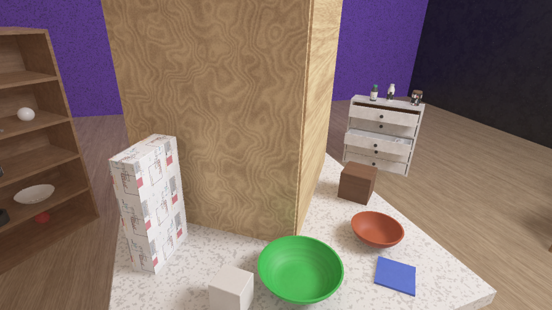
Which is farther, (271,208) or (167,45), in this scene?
(271,208)

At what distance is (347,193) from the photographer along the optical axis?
63.1 centimetres

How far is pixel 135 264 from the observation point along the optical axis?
0.445 metres

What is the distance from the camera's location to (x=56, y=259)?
1.510m

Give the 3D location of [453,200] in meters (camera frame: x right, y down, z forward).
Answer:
(1.254, 0.325, 2.106)

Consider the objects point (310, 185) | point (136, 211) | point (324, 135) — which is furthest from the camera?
point (324, 135)

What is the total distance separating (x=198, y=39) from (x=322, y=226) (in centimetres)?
38.1

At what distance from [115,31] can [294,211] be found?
0.381 meters

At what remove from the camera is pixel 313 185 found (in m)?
0.630

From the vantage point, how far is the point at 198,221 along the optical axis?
54.7 centimetres

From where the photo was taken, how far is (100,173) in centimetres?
230.9

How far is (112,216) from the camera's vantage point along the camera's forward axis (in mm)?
1833

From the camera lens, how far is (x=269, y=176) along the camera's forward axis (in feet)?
1.512

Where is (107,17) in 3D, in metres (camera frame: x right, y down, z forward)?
(-0.246, -0.201, 0.434)

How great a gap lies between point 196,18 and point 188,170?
0.778ft

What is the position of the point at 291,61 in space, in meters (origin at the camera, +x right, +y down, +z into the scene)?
(0.020, -0.120, 0.379)

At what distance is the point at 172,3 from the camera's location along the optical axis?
393mm

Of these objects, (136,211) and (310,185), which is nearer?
(136,211)

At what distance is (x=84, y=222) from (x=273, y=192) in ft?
5.696

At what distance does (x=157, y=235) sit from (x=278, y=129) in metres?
0.234

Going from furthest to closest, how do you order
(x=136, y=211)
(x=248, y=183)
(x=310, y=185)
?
(x=310, y=185)
(x=248, y=183)
(x=136, y=211)

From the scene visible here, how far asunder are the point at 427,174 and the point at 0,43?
285.0cm

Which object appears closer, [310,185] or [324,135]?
[310,185]
